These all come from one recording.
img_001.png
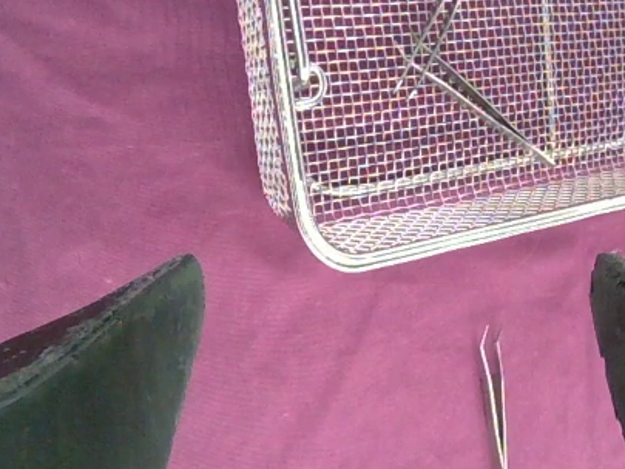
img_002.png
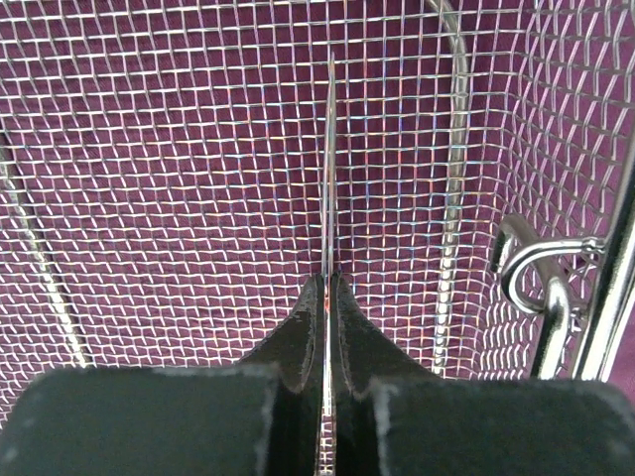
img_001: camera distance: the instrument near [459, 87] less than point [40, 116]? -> no
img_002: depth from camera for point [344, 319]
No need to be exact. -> approx. 0.10 meters
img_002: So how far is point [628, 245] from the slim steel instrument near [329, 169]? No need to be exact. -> approx. 0.09 meters
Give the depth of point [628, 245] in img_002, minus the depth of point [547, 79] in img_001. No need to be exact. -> -0.28 meters
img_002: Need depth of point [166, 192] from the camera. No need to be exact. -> approx. 0.15 meters
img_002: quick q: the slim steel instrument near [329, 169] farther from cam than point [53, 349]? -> no
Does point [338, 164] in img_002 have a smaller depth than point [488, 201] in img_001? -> yes
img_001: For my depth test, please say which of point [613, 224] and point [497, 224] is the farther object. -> point [613, 224]
